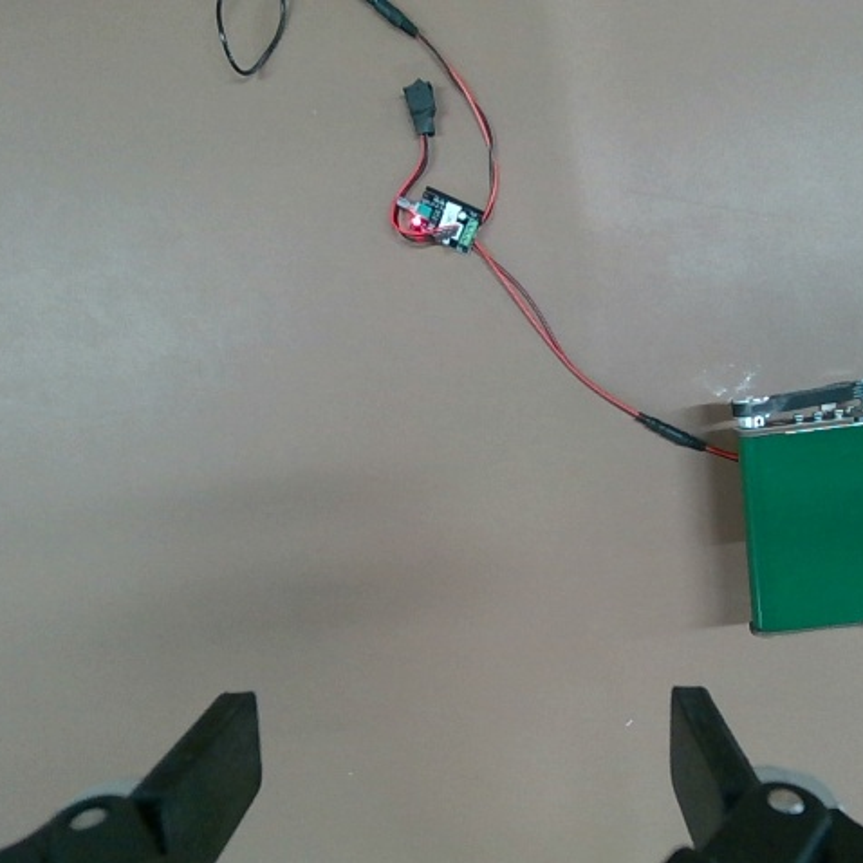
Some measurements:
hand-cam up/down offset from the gripper's centerline to the small circuit board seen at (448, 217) (m) ... up by 0.201
the small circuit board side relative to gripper (left/right) ... left
TCP to the small circuit board along tool axis (m) ... 0.393
